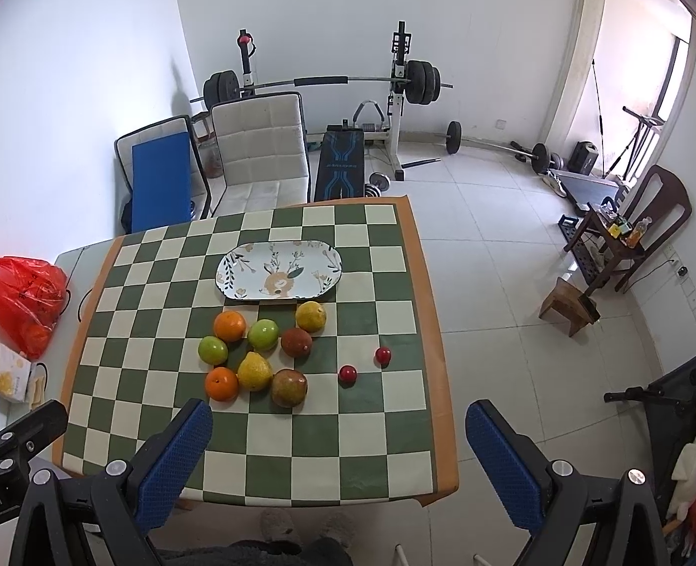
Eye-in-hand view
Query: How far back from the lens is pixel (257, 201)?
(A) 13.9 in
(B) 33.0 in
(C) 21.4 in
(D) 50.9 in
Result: (D) 50.9 in
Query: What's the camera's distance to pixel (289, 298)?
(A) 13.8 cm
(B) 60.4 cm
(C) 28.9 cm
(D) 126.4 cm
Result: (B) 60.4 cm
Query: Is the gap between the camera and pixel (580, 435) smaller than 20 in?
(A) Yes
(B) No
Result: (B) No
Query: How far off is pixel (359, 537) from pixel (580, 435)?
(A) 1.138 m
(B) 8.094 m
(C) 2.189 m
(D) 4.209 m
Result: (A) 1.138 m
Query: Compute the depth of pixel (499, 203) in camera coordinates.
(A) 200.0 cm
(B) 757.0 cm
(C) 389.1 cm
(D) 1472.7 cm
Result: (A) 200.0 cm
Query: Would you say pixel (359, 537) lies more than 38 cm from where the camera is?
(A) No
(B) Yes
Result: (B) Yes
